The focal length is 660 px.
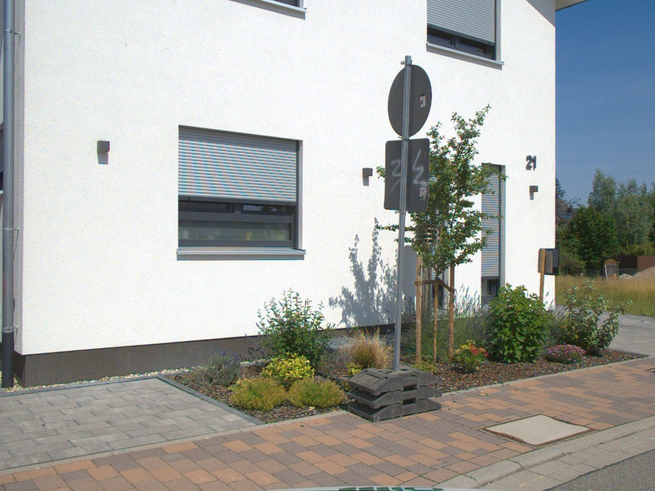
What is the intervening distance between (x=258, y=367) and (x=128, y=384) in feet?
4.80

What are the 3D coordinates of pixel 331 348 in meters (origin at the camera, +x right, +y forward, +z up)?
(0.05, 7.40, -1.10)

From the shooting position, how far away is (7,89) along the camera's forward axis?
7.44 m

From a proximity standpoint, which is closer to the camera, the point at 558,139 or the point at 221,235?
the point at 221,235

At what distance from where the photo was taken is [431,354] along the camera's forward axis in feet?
27.2

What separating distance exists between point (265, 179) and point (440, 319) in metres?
2.75

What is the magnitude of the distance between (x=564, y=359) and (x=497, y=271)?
9.26 feet

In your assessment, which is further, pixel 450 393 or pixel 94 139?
pixel 94 139

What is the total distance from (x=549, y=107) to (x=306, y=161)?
5.31 metres

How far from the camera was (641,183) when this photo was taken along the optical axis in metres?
68.6

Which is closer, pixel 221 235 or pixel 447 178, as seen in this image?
pixel 447 178

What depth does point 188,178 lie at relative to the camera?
7771mm

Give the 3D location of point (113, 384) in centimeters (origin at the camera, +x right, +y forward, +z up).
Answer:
(-221, 693, -137)

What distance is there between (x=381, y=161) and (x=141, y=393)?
180 inches

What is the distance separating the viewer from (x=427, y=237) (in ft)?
26.8

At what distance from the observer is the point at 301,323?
281 inches

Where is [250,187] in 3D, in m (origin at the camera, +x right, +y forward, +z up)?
(-0.95, 8.23, 0.69)

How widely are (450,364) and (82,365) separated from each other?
4.17m

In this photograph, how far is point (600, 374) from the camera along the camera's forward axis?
7516 millimetres

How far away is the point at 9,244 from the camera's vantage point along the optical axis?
674cm

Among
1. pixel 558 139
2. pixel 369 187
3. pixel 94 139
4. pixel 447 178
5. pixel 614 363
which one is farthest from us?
pixel 558 139

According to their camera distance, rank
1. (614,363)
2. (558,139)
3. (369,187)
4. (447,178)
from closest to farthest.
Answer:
(447,178), (614,363), (369,187), (558,139)

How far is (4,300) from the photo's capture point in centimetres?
757
